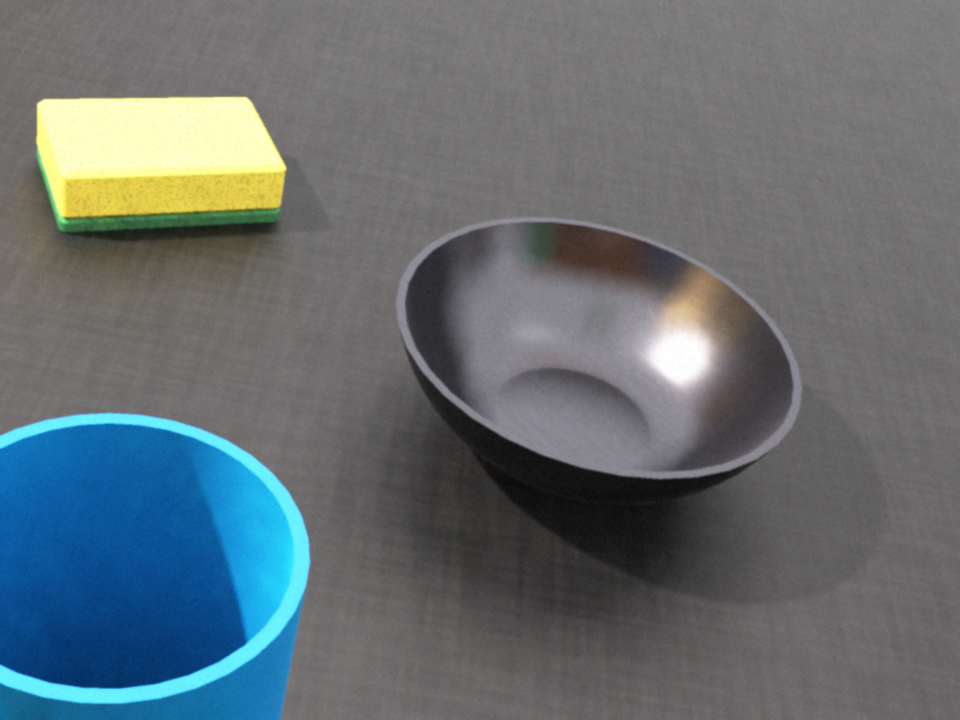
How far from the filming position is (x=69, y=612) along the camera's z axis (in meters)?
0.33

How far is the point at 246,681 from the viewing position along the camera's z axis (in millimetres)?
256

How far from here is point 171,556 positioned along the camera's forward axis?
31.8 centimetres

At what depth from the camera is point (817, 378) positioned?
1.842 feet

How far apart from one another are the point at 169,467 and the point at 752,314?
27.2cm

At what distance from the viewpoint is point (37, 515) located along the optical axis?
0.30 metres

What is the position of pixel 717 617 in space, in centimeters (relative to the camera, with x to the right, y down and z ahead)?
(7.7, 8.3, 44.4)

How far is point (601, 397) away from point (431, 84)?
0.805 ft

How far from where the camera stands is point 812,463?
1.697 ft

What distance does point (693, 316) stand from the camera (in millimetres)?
527

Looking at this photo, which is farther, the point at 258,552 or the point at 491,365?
the point at 491,365

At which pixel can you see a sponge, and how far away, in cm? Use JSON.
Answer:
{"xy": [157, 163], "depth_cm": 53.5}

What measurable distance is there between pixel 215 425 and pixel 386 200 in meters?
0.17

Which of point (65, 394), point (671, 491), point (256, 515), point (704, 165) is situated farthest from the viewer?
point (704, 165)

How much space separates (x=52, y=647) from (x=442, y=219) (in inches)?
12.14

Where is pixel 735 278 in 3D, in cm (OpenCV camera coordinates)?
(11.3, -3.6, 60.9)

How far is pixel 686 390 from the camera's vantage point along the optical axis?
1.699ft

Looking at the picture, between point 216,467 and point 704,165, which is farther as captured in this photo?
point 704,165
